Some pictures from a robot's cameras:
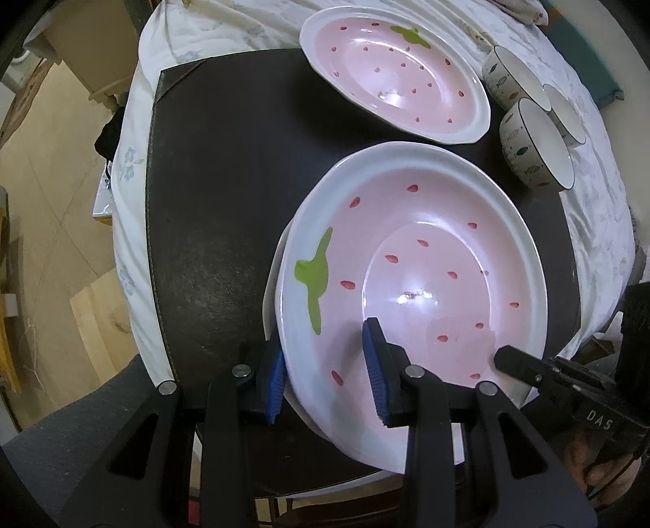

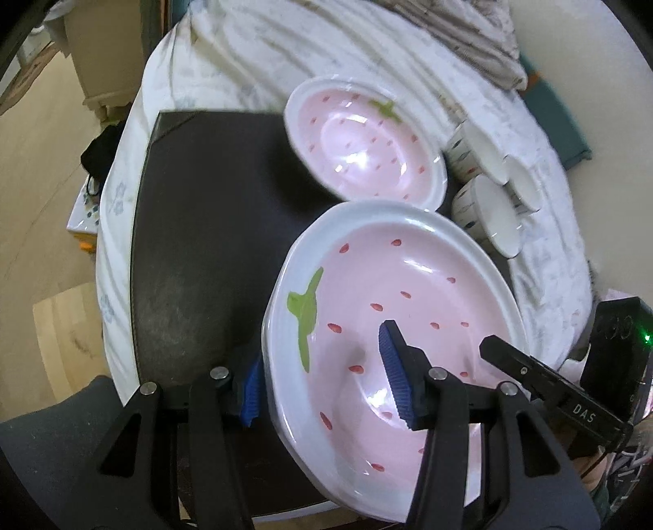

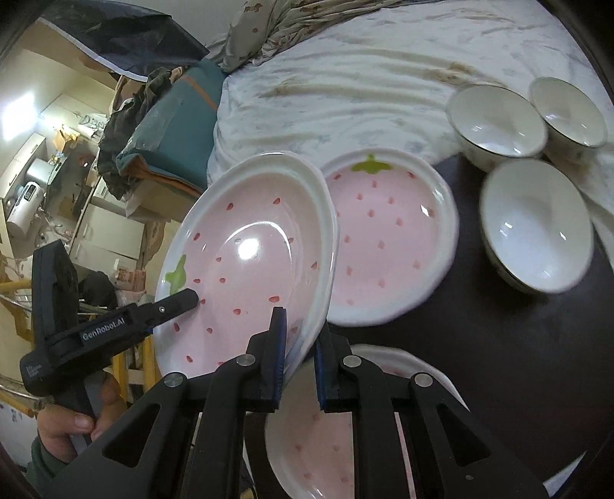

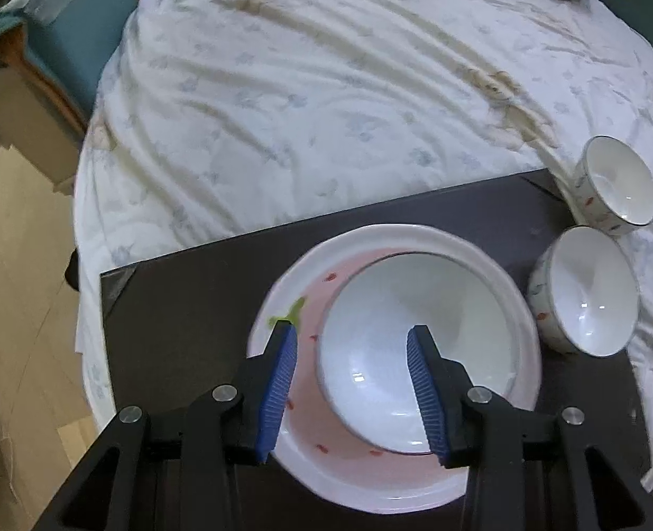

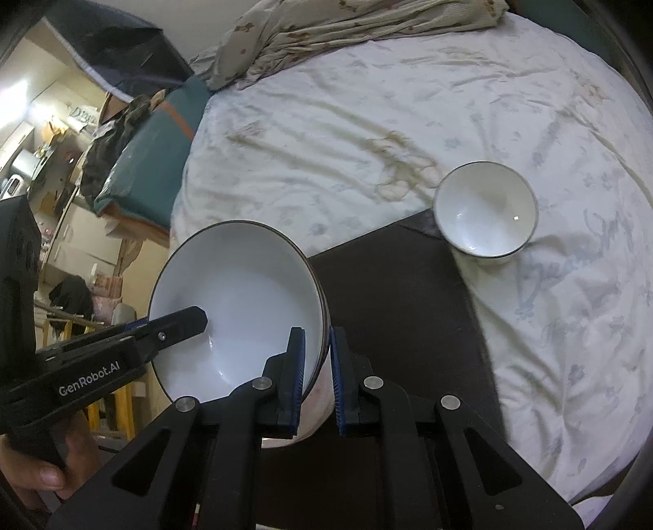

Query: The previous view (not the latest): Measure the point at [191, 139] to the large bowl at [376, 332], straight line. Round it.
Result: 27 cm
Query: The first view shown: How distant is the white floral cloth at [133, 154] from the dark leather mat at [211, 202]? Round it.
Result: 9 cm
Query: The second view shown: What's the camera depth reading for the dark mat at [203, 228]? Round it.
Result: 18 cm
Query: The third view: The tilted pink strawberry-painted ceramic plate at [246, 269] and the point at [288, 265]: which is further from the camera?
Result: the tilted pink strawberry-painted ceramic plate at [246, 269]
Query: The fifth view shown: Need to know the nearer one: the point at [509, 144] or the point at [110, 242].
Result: the point at [509, 144]
